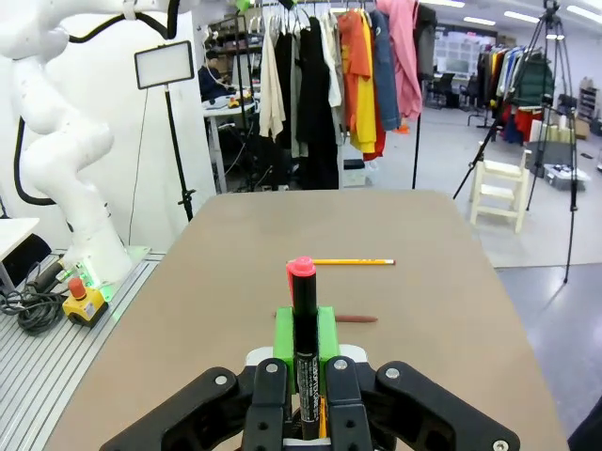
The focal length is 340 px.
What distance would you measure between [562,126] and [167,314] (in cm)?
428.2

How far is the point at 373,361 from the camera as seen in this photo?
1.284ft

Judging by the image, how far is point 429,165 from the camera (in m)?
3.477

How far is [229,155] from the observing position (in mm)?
3395

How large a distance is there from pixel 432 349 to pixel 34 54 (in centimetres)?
98.7

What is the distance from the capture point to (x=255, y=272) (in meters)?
0.566

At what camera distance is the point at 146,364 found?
402mm

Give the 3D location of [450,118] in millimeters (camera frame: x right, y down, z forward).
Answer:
(2715, -2123, 5576)

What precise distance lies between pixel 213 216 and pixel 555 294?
202.2cm

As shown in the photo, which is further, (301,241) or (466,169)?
(466,169)

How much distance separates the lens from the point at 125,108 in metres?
1.496

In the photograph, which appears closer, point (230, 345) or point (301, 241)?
point (230, 345)

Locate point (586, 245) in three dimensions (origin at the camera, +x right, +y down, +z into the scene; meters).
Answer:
(2.251, 0.082, 2.020)

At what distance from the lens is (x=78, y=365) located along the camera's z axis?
0.550 m

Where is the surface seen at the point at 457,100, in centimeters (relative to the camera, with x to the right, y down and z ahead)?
(299.7, -259.1, 571.9)

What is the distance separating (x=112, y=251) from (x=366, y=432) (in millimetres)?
831

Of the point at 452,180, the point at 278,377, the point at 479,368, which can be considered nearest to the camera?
the point at 278,377

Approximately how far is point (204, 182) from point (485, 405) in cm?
194.2

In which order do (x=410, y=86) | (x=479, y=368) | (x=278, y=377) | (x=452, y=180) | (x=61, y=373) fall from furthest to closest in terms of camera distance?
(x=452, y=180) > (x=410, y=86) > (x=61, y=373) > (x=479, y=368) > (x=278, y=377)

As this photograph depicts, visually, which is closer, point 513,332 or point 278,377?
point 278,377

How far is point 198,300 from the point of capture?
51.4cm

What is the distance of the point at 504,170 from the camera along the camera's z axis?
2205mm

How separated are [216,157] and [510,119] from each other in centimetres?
389.1
